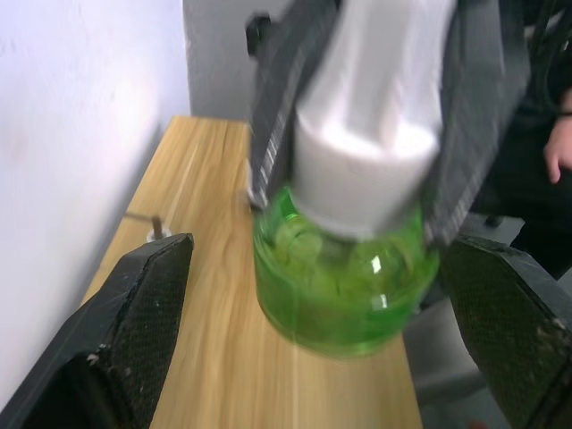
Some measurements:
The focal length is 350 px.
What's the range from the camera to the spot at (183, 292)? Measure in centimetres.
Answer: It's 9.3 cm away.
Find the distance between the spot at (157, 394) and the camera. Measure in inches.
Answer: It's about 2.9 in away.
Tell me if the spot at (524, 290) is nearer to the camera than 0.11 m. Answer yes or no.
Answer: Yes.
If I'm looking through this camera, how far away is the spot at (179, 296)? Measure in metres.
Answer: 0.089 m, roughly.
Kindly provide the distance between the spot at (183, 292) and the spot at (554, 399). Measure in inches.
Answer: Somewhere around 3.2 in.
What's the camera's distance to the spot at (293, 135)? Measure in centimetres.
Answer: 6.9 cm from the camera.
